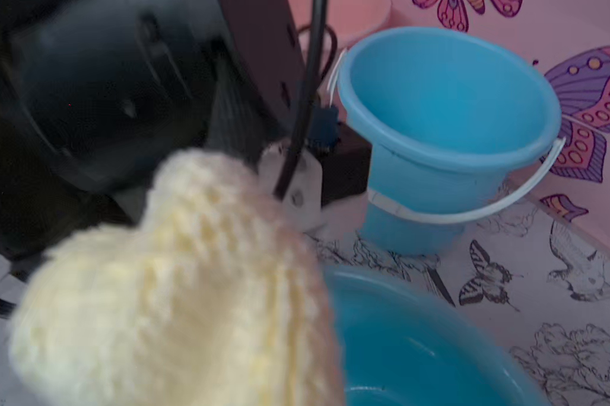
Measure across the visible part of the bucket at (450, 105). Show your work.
Real size ≈ 21.8 cm
Opposite edges: (437, 28), (469, 222)
Size in pixels = √((469 - 437)² + (222 - 28)²) = 197 px
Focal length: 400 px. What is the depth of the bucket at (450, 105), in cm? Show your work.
Depth = focal length · real size / size in pixels = 400 · 21.8 / 197 = 44.3 cm
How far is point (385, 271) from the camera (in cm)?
49.0
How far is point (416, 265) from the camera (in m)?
0.496
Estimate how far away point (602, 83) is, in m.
0.472
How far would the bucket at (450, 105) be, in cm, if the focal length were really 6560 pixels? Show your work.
Depth = focal length · real size / size in pixels = 6560 · 21.8 / 197 = 725.9 cm
